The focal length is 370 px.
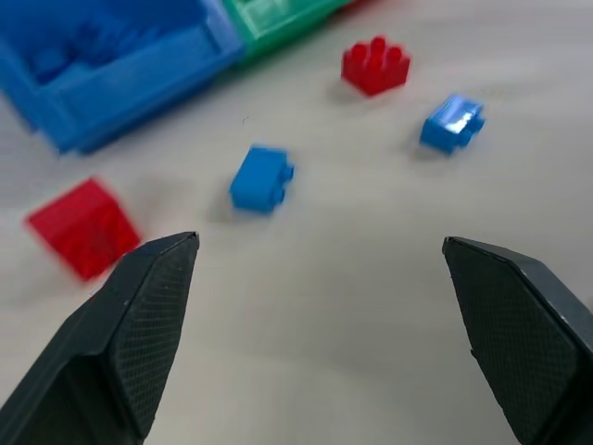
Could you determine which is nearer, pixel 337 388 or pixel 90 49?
pixel 337 388

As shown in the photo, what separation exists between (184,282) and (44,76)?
0.24m

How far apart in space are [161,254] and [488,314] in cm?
7.2

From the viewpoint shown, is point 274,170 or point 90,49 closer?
point 274,170

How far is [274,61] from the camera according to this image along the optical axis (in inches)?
10.49

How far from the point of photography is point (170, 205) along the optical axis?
18.0 cm

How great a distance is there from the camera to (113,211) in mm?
145

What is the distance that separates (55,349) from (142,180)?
149mm

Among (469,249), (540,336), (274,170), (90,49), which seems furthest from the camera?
(90,49)

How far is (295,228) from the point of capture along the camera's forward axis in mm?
165

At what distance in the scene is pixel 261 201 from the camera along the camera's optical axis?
6.64 inches

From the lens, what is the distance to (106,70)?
17.7 cm

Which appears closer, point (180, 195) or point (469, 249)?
point (469, 249)

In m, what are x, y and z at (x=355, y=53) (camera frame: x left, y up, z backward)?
(-0.039, 0.111, -0.237)

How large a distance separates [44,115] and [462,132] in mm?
206

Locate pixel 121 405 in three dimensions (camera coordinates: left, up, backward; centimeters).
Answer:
(2.9, -3.1, -6.1)

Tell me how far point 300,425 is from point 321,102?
182mm

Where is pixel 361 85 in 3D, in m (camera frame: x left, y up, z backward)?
(-0.043, 0.088, -0.233)

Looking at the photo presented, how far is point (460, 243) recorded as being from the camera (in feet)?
0.31

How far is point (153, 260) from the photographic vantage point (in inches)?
2.92

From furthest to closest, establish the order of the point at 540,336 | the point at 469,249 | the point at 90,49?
the point at 90,49 > the point at 469,249 > the point at 540,336

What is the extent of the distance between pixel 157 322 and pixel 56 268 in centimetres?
11.6

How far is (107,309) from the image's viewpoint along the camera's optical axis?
6.3 cm
